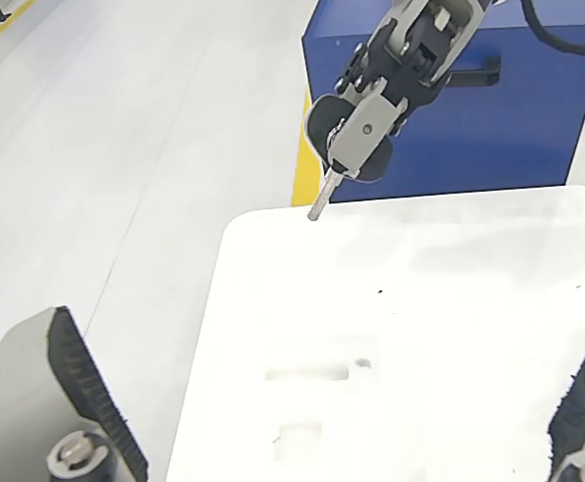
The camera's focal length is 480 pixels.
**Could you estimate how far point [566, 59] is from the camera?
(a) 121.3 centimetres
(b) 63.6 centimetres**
b

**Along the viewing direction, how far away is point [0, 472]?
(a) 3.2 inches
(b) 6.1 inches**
a

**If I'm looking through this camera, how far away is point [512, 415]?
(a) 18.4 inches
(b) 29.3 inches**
a

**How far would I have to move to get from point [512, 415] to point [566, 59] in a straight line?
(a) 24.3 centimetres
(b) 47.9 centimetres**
b

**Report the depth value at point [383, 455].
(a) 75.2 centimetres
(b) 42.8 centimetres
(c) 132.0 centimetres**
b

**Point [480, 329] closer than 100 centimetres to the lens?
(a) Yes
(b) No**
a

